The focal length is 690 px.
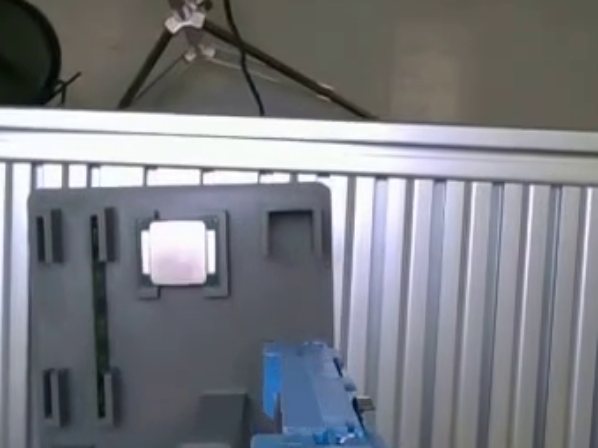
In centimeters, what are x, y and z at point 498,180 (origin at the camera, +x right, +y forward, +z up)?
(13.7, 48.5, 2.9)

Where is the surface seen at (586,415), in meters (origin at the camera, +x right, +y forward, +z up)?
(0.201, 0.485, -0.134)

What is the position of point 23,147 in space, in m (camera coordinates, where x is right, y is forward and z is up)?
(-0.191, 0.471, 0.053)

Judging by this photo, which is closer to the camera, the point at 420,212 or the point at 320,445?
the point at 320,445

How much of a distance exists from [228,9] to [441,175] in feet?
2.932

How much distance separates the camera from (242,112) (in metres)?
1.272

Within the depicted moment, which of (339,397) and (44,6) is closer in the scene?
(339,397)

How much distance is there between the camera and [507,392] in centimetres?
48.3

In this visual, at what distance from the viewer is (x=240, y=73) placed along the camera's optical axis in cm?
127.1

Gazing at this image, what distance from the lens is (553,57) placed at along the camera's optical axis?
4.298ft

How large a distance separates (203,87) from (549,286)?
0.904 m

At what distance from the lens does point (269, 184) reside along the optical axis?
0.470 metres

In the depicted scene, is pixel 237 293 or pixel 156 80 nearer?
pixel 237 293

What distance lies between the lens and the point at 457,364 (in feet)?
1.582

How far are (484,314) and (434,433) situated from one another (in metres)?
0.090

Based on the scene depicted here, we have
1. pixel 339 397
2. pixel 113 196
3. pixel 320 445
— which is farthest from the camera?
pixel 113 196

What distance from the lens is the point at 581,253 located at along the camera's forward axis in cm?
48.7

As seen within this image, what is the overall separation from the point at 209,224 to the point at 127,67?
907 mm

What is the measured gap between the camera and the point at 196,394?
0.468 m

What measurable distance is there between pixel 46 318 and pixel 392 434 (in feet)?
0.832

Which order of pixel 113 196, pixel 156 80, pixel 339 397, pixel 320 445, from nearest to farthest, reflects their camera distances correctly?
pixel 320 445, pixel 339 397, pixel 113 196, pixel 156 80

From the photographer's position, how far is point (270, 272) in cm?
46.9

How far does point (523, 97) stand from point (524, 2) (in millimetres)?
173
